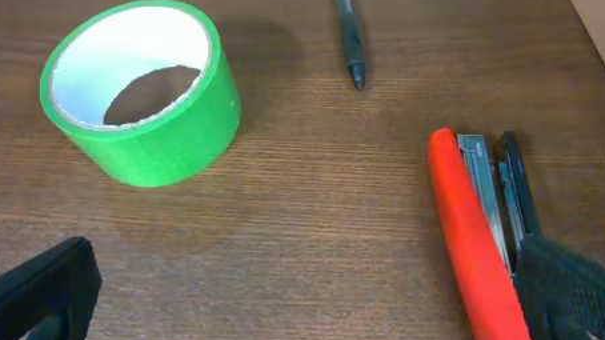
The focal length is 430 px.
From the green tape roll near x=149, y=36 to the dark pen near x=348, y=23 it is 120 mm.
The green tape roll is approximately 81 mm in width.
